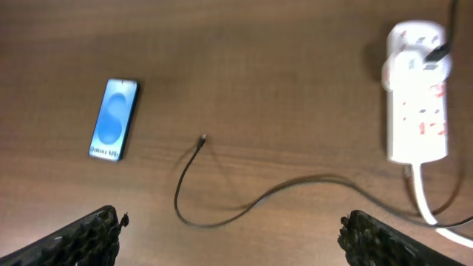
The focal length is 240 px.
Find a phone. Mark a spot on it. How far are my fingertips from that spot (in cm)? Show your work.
Where the fingertips would meet: at (233, 220), depth ≈ 9.5 cm
Phone: at (120, 95), depth ≈ 47.1 cm
Forward = object depth - fingertip depth = 47.1 - 9.5 = 37.6 cm
Right of the fingertips ≈ -22.4 cm
Down from the fingertips ≈ -10.7 cm
Straight-line distance = √(forward² + right² + down²) = √(37.6² + (-22.4)² + (-10.7)²) = 45.1 cm
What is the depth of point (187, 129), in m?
0.43
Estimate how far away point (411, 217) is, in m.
0.33
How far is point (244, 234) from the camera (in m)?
0.38
